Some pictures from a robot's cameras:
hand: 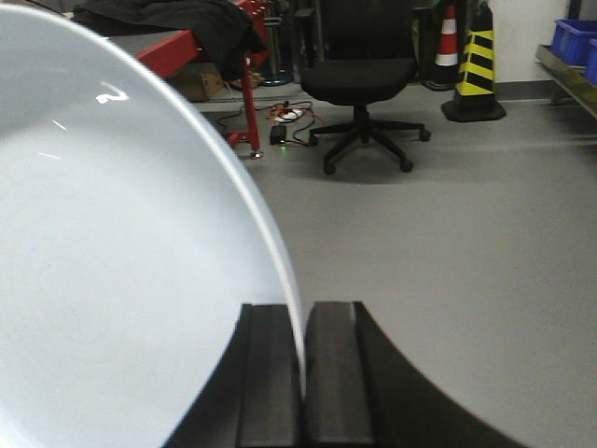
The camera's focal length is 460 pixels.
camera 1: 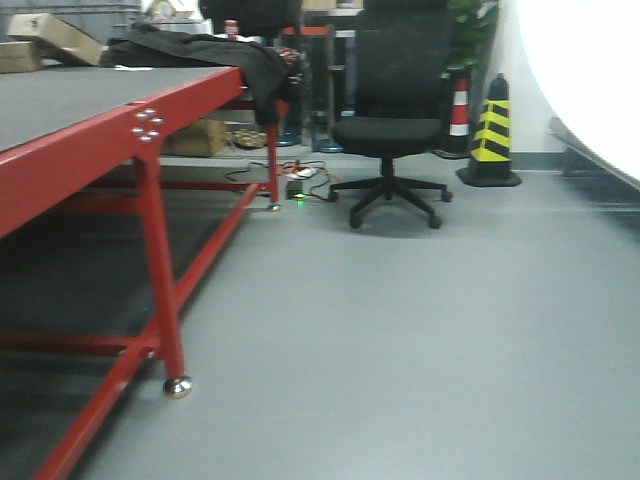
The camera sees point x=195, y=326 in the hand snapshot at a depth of 137mm.
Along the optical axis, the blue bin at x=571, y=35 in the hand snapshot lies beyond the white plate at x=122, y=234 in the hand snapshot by 1979mm.
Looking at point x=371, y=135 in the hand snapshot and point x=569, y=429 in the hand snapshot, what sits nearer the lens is point x=569, y=429 in the hand snapshot.
